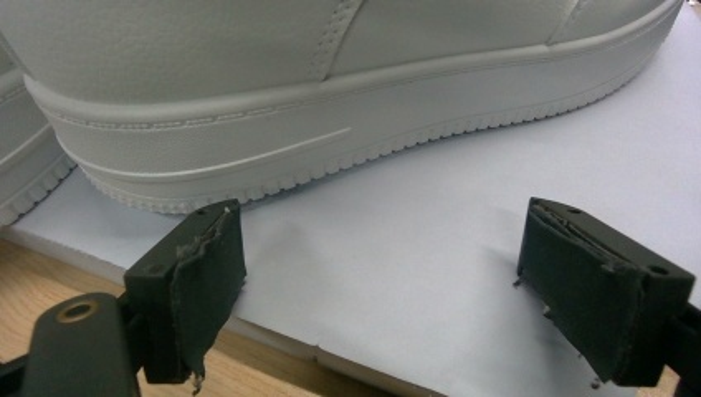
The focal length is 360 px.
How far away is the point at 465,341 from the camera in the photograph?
9.3 centimetres

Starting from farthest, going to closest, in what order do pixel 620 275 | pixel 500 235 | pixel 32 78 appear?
pixel 500 235 → pixel 32 78 → pixel 620 275

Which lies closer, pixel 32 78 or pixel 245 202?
pixel 32 78

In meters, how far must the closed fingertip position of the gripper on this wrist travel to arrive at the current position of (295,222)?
0.027

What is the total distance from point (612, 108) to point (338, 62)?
0.130 m

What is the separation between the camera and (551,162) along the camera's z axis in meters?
0.134

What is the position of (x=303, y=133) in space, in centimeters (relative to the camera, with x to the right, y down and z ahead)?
(-1.4, -1.9, 10.5)

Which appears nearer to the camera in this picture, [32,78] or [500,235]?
[32,78]

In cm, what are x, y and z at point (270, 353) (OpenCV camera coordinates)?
(-2.3, 4.4, 10.2)

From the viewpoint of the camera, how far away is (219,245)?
0.073 m

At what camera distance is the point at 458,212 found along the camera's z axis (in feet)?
0.393

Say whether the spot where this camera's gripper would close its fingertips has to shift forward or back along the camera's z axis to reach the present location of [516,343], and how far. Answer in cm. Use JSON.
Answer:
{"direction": "back", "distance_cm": 2.0}

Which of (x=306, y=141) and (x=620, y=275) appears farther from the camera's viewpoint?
(x=306, y=141)

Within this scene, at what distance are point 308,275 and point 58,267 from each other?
0.089m

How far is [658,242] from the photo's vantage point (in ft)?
0.366

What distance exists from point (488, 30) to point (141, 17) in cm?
9.2

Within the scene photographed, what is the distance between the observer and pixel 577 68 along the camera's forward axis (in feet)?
0.439

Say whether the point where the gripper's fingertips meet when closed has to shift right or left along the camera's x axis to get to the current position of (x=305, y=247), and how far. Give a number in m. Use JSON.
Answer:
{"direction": "left", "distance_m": 0.023}

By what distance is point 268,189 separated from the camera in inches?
4.48

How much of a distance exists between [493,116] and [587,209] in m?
0.046

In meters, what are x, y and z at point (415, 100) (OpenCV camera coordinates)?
(0.021, -0.031, 0.115)

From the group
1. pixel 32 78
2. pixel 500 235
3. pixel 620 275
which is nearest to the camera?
pixel 620 275

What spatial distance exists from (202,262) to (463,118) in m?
0.101

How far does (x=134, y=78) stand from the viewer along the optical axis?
3.17 inches

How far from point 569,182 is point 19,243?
19.4 cm

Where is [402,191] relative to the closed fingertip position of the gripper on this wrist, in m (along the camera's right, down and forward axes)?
(0.010, -0.009, 0.014)

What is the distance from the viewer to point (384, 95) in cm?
10.8
